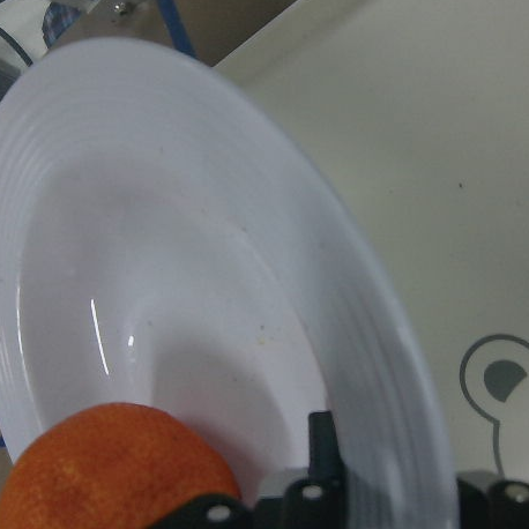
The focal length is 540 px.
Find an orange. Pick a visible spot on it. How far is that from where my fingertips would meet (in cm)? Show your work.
Where the fingertips would meet: at (343, 445), depth: about 16.0 cm
Orange: at (114, 466), depth: about 16.3 cm
Forward = object depth - fingertip depth = 16.3 - 16.0 = 0.3 cm
Right of the fingertips: about -6.9 cm
Down from the fingertips: about 0.7 cm
Distance = sqrt(forward^2 + right^2 + down^2) = sqrt(0.3^2 + (-6.9)^2 + 0.7^2) = 6.9 cm
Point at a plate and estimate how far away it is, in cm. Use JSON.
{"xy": [166, 260], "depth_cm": 19.4}
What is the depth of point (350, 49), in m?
0.224
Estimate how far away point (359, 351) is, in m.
0.121
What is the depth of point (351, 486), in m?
0.122
